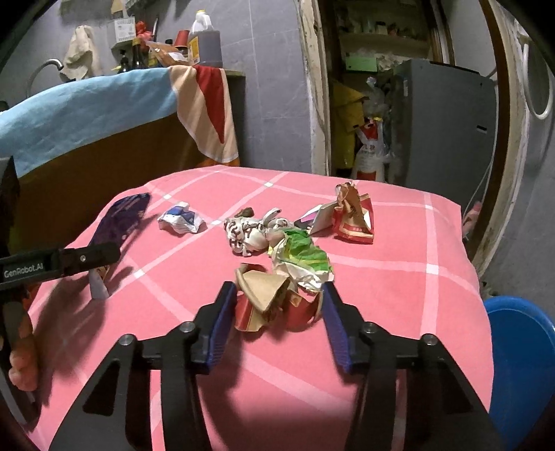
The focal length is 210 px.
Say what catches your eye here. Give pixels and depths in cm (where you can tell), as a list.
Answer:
- white printed crumpled paper [246, 232]: 17.2 cm
- grey cabinet [447, 128]
- cloth-covered counter [86, 103]
- blue bin [520, 364]
- red carton [353, 218]: 16.7 cm

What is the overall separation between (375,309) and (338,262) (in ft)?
0.177

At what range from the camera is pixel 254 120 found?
2.104 feet

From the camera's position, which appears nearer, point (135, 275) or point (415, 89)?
point (135, 275)

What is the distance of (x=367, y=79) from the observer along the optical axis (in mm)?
1129

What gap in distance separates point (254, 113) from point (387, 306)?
2.261 ft

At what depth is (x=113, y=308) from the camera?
12.3 cm

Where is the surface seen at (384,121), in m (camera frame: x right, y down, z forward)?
(0.780, -0.787, 1.231)

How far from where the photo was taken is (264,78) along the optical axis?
543mm

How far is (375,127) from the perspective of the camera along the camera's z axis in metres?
1.238

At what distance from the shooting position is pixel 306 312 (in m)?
0.107

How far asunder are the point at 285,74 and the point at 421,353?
69.4cm

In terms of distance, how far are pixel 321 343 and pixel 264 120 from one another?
679 millimetres

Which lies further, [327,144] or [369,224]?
[327,144]

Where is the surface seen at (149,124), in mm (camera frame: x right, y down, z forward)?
(-246, -209, 324)

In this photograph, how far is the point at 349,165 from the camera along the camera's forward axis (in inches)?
58.09

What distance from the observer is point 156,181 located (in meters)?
0.309

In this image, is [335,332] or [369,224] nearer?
[335,332]
